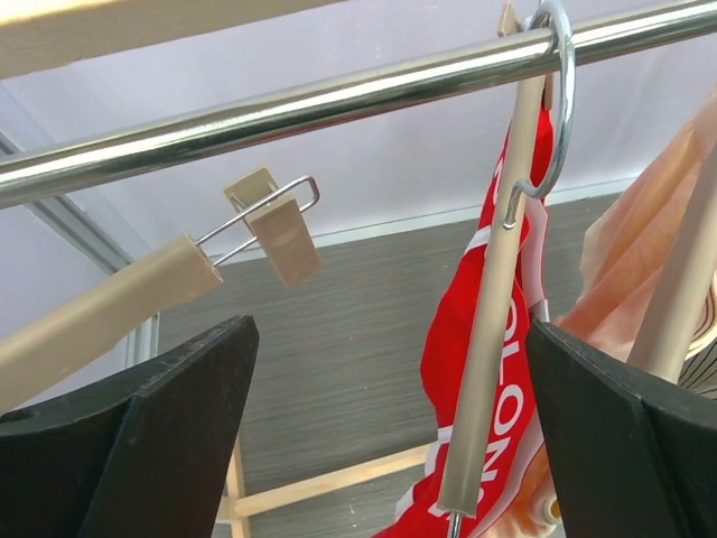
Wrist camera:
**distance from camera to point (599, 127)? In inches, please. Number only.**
25.5

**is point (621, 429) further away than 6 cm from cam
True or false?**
true

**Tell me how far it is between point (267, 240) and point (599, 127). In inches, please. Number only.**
24.0

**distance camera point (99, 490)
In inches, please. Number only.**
3.0

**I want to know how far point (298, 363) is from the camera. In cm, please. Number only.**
66.5

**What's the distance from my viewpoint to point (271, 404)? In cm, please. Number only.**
64.2

